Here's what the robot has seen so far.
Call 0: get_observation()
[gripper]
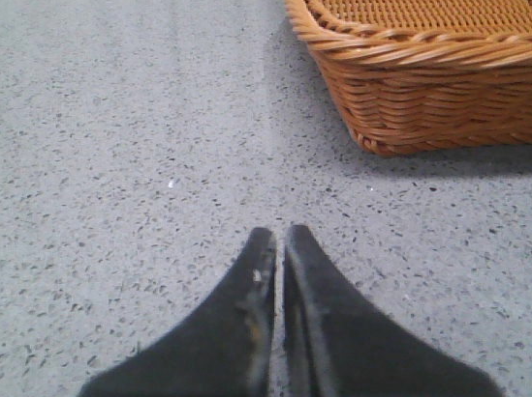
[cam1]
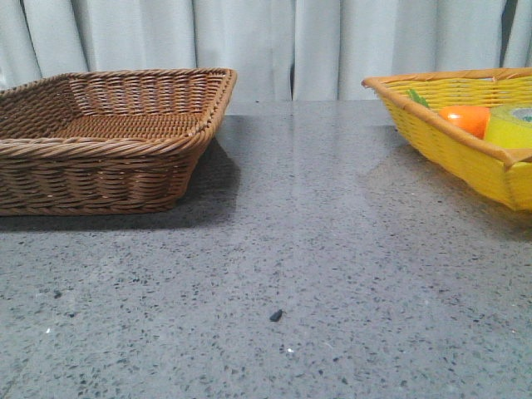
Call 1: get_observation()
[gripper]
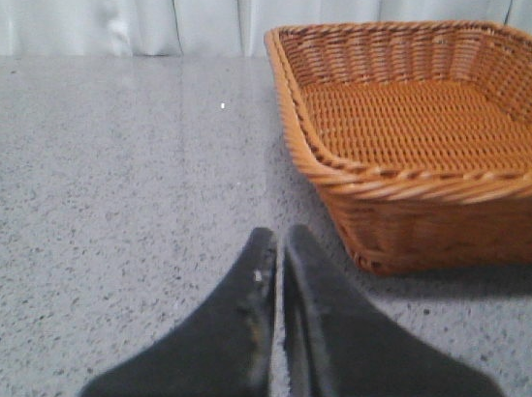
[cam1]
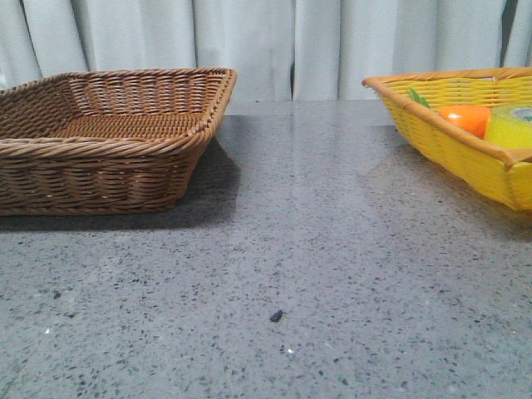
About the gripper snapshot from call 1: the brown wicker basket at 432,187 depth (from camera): 7 inches
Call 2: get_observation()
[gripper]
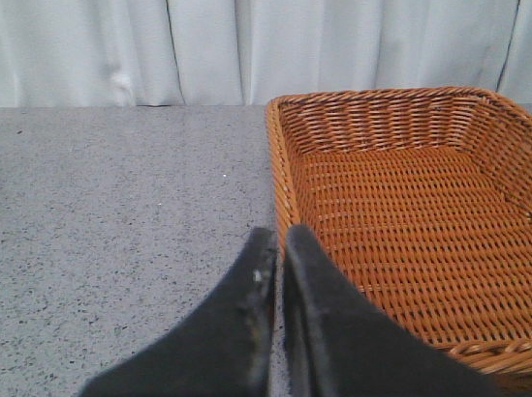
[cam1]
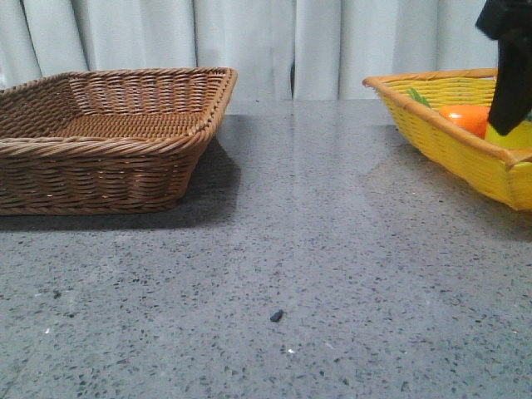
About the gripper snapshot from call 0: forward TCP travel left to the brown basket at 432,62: 3 inches
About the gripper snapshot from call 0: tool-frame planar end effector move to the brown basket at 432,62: 2 inches to the right / 2 inches up
